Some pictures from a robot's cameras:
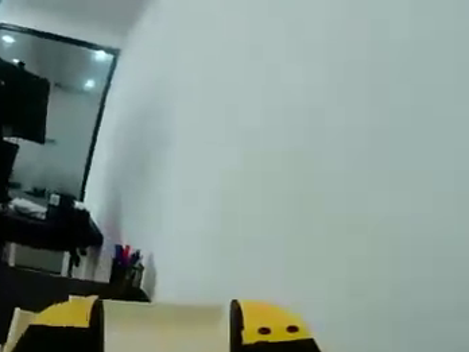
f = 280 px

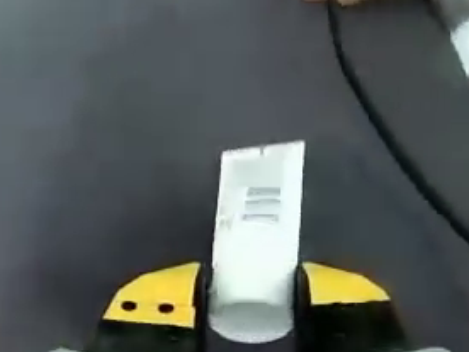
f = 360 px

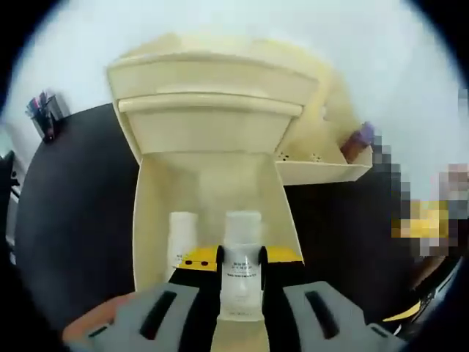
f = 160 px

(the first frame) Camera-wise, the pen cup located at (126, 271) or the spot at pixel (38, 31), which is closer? pen cup located at (126, 271)
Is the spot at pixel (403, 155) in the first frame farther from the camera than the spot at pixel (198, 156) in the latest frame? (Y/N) Y
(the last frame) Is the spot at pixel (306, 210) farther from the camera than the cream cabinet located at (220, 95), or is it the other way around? spot at pixel (306, 210)
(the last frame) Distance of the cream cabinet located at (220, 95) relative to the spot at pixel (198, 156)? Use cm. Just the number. 6.4
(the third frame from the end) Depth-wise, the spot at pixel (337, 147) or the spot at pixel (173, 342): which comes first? spot at pixel (173, 342)
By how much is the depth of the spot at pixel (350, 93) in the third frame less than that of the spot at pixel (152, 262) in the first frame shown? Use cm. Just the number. 48.5
